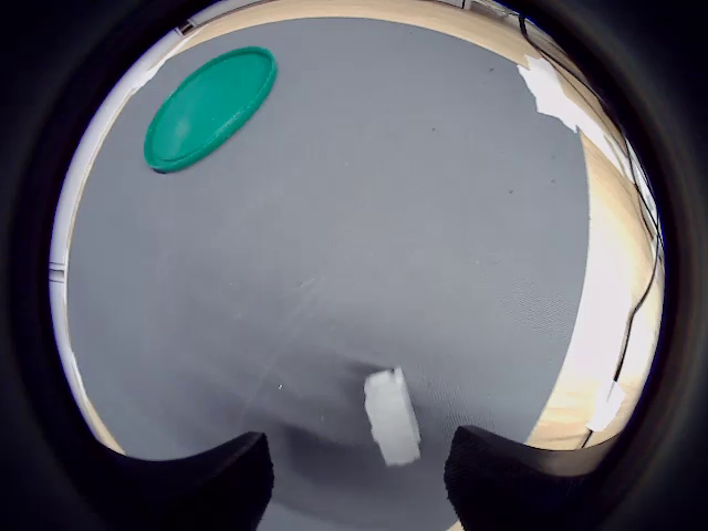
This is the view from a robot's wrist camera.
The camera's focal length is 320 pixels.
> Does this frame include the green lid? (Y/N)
Y
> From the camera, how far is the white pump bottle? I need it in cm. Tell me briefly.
I can't find the white pump bottle in this picture.
